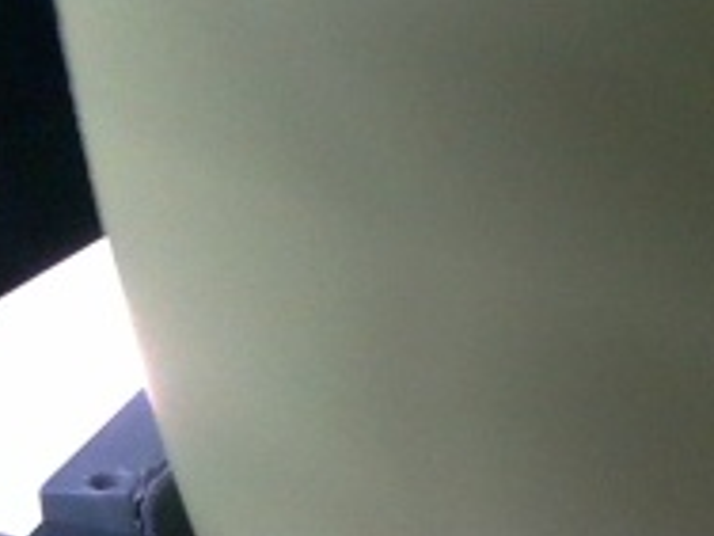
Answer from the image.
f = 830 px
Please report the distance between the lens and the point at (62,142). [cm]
142.6 cm.
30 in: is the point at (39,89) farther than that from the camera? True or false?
True.
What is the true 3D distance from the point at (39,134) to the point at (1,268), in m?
0.211 m.
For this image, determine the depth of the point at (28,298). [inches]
21.7 in.
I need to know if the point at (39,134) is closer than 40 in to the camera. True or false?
False.
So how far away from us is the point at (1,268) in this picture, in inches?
53.9 in.
